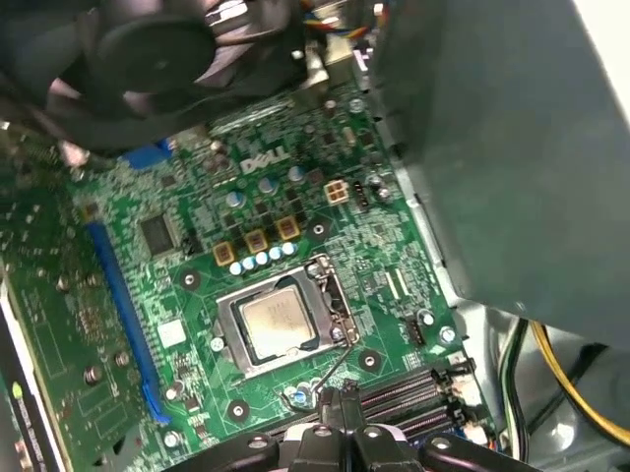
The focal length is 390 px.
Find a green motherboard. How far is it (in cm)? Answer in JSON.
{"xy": [270, 261], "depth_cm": 21.0}
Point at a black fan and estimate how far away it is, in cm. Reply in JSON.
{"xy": [119, 74], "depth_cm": 11.5}
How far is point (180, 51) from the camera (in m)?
0.116
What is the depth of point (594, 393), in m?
0.213
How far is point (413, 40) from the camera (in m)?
0.144
